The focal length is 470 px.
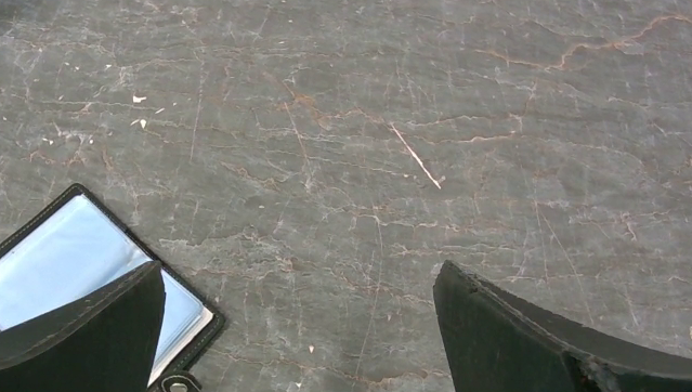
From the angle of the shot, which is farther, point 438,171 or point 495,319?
point 438,171

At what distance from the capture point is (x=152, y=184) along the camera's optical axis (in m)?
0.343

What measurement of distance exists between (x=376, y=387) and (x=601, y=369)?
9.86 inches

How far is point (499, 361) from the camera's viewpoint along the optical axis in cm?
10.1

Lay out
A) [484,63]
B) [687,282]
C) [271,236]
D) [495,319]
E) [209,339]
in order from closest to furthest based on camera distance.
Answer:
1. [495,319]
2. [209,339]
3. [271,236]
4. [687,282]
5. [484,63]

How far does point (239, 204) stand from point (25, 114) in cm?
19.5

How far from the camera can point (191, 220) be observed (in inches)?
13.17

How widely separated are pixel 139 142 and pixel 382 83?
0.208m

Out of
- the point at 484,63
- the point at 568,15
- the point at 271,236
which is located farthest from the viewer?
the point at 568,15

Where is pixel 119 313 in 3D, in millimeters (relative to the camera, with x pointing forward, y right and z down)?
(105, -54, 28)

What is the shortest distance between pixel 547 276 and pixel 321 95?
8.85 inches

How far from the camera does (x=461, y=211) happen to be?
36.4 cm

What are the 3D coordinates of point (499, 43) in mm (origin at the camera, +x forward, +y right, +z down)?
(448, 139, -139)

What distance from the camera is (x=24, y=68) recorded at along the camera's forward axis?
37.8cm

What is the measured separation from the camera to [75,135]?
0.355 metres

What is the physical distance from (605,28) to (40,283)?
1.736ft

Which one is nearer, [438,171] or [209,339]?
[209,339]

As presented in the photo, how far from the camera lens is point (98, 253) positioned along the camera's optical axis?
307 millimetres

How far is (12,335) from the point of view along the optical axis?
81 millimetres

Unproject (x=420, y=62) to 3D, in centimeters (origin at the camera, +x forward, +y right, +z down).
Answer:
(42.7, 6.5, -11.8)

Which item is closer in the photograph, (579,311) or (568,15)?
(579,311)

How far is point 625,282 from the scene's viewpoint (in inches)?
13.93

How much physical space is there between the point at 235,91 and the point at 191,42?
0.068 metres
